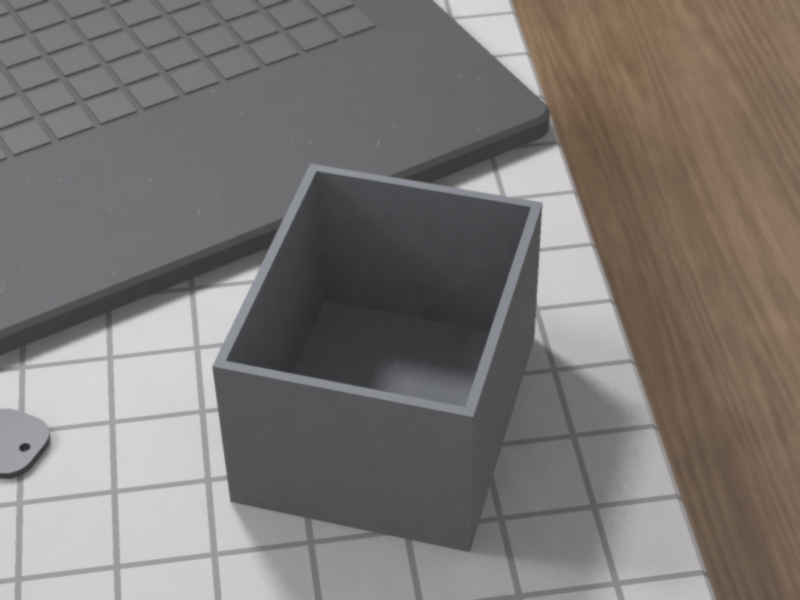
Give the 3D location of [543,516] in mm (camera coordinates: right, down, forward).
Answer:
(47, 72, 556)

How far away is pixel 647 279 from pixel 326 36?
0.89 meters

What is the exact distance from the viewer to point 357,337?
24.09 inches

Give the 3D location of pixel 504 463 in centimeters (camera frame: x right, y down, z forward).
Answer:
(3.6, 5.6, 57.2)

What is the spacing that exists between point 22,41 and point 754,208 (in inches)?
41.03

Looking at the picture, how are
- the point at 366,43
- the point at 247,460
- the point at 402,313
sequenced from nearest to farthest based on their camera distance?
the point at 247,460 < the point at 402,313 < the point at 366,43

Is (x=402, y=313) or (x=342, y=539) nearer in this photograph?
(x=342, y=539)

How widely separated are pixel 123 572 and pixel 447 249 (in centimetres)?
15.7

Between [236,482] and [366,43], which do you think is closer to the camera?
[236,482]

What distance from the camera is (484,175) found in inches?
26.80

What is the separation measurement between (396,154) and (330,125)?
0.03 meters

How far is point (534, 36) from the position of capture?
184.7 centimetres

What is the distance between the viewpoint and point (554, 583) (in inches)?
21.11

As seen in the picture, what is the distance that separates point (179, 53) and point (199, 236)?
118 millimetres

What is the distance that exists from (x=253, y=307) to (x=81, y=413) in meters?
0.09

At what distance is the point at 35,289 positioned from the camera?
61.9cm

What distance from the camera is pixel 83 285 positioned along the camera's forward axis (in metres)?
0.62

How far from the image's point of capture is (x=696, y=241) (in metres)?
1.60

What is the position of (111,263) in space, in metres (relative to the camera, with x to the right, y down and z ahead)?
(-0.108, -0.014, 0.628)

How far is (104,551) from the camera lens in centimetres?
54.8

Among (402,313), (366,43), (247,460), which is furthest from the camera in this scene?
(366,43)

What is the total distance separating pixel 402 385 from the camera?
594 millimetres
